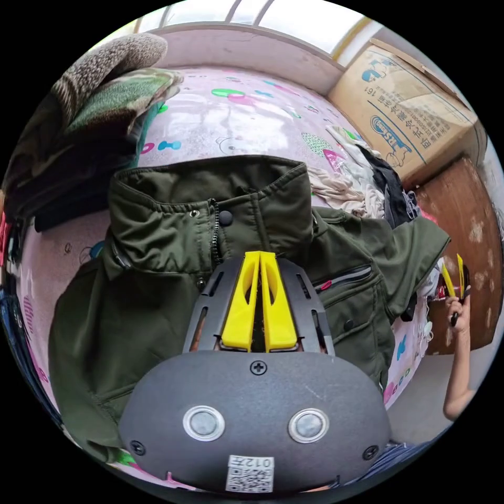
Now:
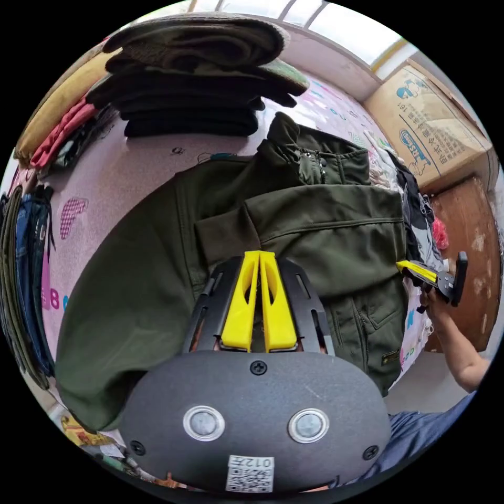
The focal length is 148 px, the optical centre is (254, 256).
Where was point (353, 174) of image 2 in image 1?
[282, 221]
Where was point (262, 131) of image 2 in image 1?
hidden
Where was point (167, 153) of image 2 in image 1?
[62, 254]
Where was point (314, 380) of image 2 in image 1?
on the gripper
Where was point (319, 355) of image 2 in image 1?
on the gripper
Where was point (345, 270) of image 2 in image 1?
hidden
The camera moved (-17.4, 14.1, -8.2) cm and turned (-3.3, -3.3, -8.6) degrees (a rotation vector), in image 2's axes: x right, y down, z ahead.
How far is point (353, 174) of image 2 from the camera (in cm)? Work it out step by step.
In image 1: (282, 221)
Lens distortion: too large to triangulate
Depth by eye ~ 26.8 cm
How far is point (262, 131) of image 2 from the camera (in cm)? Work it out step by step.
In image 1: hidden, so can't triangulate
Depth by eye ~ 29.7 cm
